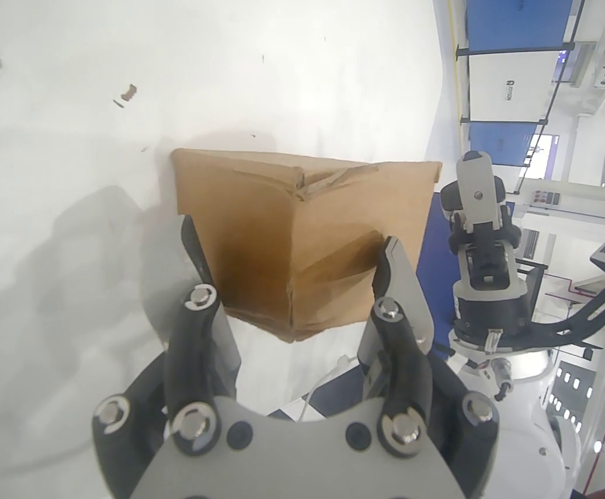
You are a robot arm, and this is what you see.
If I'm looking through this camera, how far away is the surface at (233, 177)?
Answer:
0.111 metres
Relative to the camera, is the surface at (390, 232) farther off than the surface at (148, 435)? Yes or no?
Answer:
yes
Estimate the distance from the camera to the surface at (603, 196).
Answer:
4.390 metres
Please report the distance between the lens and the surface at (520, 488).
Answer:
0.198 metres
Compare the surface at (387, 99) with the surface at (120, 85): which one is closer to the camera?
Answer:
the surface at (120, 85)
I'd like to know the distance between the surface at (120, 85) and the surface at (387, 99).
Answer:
0.324 metres
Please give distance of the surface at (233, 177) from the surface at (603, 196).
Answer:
6.750 metres
